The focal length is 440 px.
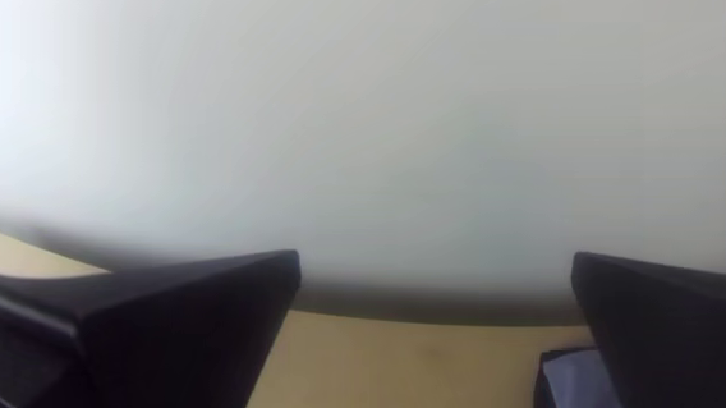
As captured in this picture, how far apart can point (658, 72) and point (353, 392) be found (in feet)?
1.49

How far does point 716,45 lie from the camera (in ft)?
1.07

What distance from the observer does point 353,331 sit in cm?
47.5

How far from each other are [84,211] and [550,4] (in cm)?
76.8

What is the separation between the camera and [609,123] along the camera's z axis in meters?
0.41

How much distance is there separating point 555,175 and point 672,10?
22.5cm

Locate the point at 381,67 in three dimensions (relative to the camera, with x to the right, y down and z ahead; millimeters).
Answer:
(16, -135, 422)

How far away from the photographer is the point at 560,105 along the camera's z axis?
407mm

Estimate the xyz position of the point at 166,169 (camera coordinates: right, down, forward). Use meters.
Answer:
(-0.272, -0.040, 0.562)

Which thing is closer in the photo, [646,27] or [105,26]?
[646,27]

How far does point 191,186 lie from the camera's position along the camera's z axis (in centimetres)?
57.0

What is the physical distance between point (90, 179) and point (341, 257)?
0.43 m

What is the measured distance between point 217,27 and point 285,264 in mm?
402

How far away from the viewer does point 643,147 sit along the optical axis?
1.360 ft

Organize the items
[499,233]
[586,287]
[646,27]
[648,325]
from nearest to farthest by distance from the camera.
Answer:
[648,325], [586,287], [646,27], [499,233]

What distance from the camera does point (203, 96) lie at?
1.586 ft

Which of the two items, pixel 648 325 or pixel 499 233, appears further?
pixel 499 233

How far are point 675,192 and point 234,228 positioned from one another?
58.2cm

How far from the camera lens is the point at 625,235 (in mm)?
490

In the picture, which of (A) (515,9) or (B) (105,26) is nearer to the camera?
(A) (515,9)

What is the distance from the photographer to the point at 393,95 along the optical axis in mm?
438

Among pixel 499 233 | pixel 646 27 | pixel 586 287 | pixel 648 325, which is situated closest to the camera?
pixel 648 325

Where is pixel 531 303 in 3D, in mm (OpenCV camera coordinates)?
(234, 148, 586)
